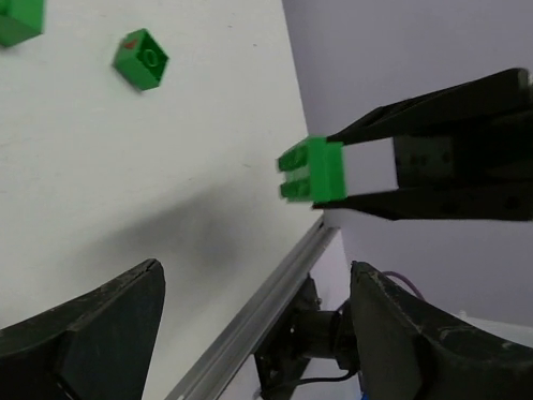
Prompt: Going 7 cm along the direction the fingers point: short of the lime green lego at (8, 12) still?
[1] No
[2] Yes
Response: 2

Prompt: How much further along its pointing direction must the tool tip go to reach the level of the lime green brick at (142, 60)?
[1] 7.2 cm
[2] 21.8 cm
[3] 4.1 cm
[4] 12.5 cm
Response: 2

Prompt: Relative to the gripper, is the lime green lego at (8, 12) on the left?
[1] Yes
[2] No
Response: 1

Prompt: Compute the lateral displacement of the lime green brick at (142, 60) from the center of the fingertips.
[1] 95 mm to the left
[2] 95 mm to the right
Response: 1

